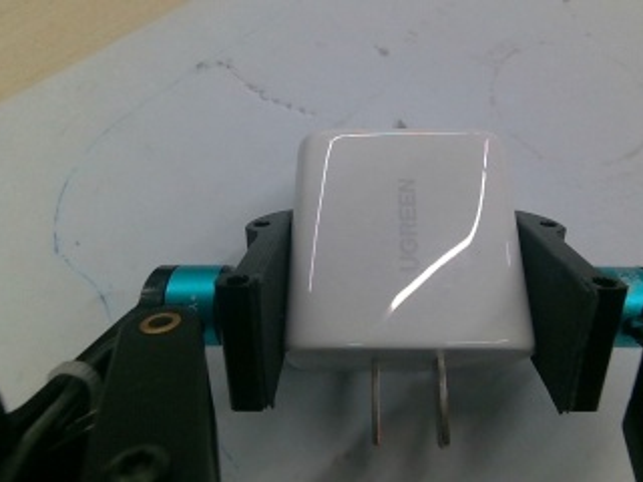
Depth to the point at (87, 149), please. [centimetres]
Approximately 13.0cm.
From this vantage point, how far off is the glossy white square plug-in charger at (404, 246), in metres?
It's roughly 0.088m from the lens.
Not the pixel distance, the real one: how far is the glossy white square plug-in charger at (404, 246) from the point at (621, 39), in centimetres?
Approximately 11.8cm.
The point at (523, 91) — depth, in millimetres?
Its depth is about 128mm.
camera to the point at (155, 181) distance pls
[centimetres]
12.4cm or so.
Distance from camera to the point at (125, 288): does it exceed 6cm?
yes
